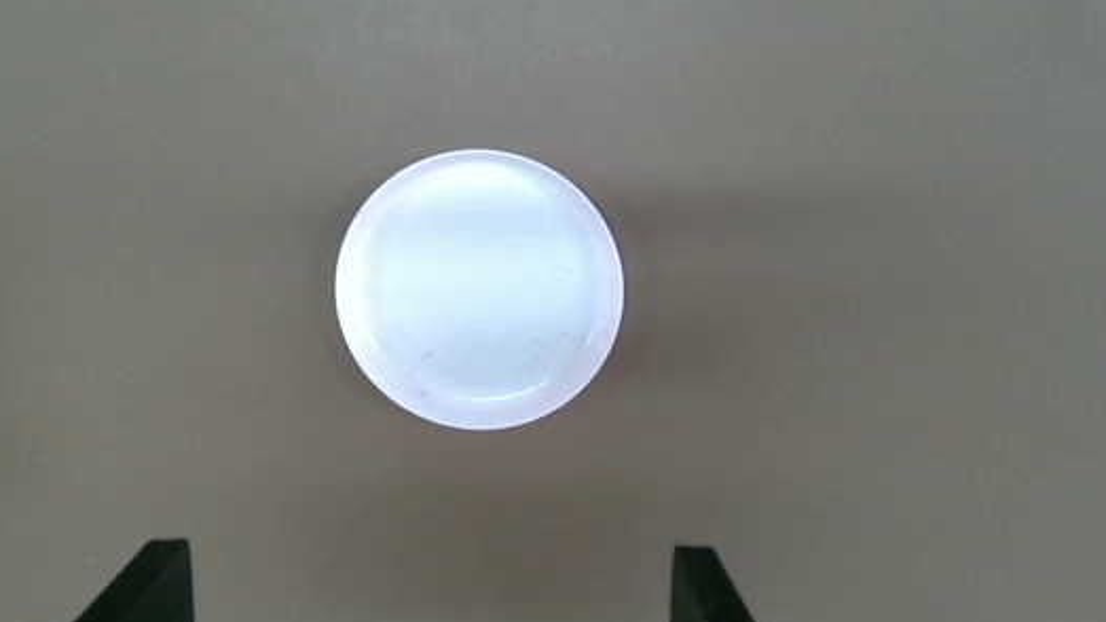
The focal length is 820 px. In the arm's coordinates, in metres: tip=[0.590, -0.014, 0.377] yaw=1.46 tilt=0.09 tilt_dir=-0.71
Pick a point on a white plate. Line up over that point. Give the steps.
White plate: at (476, 284)
Spot straight below the gripper: (499, 252)
Gap right in the picture: about -0.015 m
Gap up in the picture: about -0.022 m
Picture right, in the arm's axes = (cos(yaw), sin(yaw)) = (cos(1.46), sin(1.46)) = (0.111, 0.994)
Picture up, in the arm's axes = (-sin(yaw), cos(yaw)) = (-0.994, 0.111)
Move = gap right * picture right + gap up * picture up = -0.015 * (0.111, 0.994) + (-0.022) * (-0.994, 0.111) = (0.020, -0.017) m
Goal = tip + move = (0.590, -0.014) + (0.020, -0.017) = (0.610, -0.031) m
Distance to move = sqrt(0.020^2 + (-0.017)^2) = 0.026 m
Lined up before the move (within 0.02 m)? 0.026 >= 0.02, so no
